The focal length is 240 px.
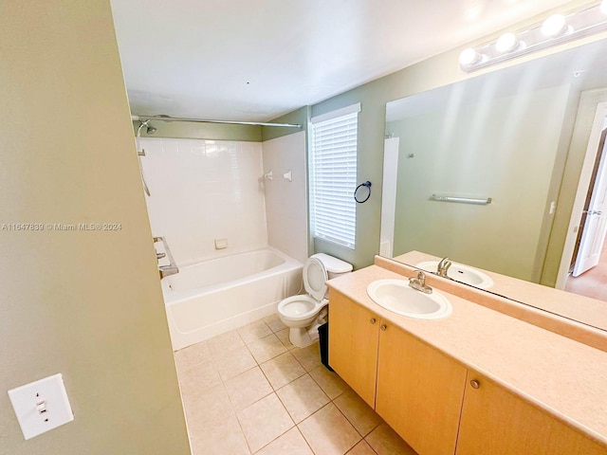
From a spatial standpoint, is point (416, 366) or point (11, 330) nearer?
point (11, 330)

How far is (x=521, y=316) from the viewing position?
1.19m

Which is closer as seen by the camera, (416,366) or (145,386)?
(145,386)

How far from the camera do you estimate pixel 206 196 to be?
3.11 meters

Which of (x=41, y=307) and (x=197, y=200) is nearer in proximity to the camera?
(x=41, y=307)

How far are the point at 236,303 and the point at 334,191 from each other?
1531mm

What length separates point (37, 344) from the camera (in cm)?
47

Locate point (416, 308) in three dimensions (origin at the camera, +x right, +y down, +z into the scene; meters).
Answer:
(0.72, 0.51, 1.51)

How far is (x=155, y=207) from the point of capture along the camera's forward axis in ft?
9.18

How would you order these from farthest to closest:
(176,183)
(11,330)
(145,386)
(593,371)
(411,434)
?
(176,183), (411,434), (593,371), (145,386), (11,330)

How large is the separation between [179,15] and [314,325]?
7.55ft

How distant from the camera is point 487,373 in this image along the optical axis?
0.89 m

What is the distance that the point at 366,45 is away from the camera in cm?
131

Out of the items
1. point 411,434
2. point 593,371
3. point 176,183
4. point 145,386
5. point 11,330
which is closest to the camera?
point 11,330

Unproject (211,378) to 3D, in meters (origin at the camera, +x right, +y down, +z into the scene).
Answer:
(-0.73, 1.19, 1.88)

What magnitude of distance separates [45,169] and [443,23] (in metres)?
1.59

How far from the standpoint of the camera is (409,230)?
5.80ft

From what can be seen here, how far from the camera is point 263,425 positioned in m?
1.52

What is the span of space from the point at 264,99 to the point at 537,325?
8.07ft

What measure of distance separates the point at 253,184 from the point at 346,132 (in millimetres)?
1722

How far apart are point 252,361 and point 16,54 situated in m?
2.18

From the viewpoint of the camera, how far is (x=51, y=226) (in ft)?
1.52

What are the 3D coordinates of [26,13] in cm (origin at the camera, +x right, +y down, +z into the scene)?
(-46, -36, 40)
